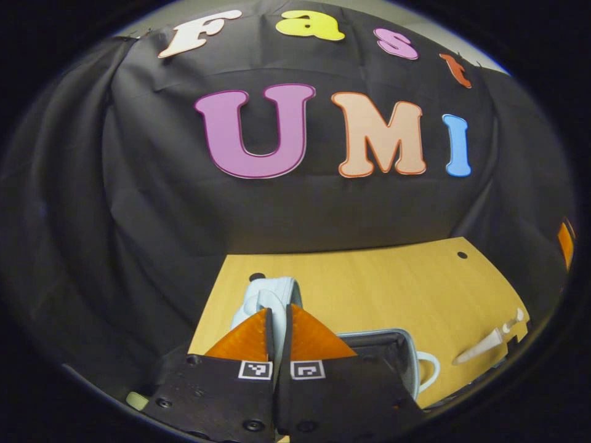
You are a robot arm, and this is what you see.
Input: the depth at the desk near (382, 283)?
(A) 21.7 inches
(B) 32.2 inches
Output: A
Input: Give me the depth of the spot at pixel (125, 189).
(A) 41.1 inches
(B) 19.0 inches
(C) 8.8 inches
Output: B
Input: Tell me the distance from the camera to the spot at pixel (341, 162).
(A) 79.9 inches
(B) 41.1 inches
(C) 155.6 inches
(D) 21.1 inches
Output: D
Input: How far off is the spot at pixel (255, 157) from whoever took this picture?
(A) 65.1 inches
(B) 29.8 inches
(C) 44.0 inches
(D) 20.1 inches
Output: D
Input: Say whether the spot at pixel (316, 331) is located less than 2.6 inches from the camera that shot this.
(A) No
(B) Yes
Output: A
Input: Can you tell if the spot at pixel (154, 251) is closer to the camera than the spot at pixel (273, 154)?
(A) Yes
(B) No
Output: B
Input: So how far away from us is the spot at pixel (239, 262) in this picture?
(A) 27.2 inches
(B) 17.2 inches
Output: A
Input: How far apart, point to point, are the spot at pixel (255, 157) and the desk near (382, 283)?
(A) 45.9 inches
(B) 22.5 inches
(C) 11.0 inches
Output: B
